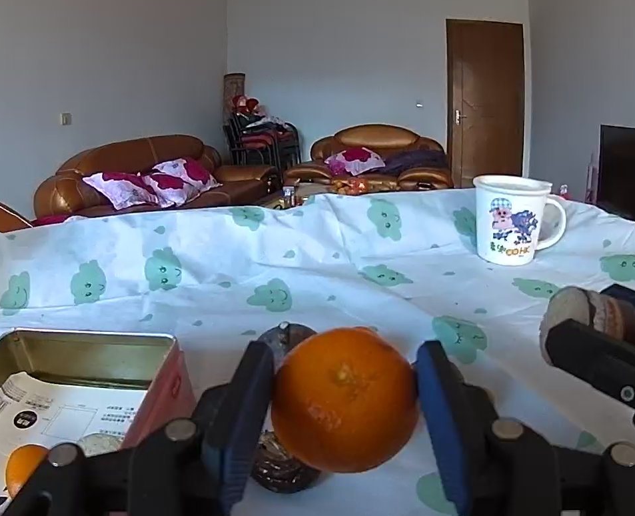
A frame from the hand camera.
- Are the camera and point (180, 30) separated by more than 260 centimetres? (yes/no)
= Yes
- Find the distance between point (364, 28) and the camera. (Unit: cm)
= 400.3
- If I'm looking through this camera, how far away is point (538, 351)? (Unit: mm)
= 273
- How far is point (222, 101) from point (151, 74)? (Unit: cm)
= 133.4
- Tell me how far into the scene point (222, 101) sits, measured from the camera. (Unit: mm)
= 4535
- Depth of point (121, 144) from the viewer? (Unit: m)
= 2.845
